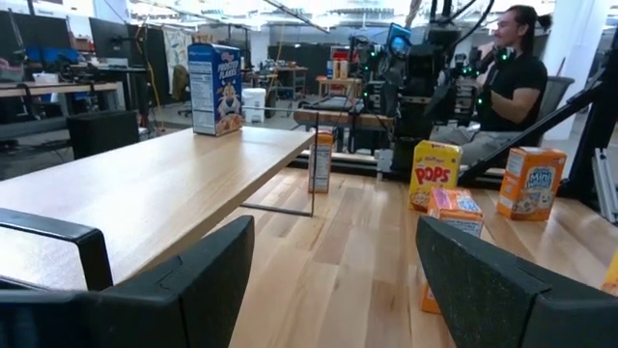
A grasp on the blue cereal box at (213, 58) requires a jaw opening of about 8 cm.
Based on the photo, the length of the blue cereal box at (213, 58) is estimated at 12 cm.
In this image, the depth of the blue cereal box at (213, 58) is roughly 41 cm.
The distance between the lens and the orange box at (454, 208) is 30 cm.
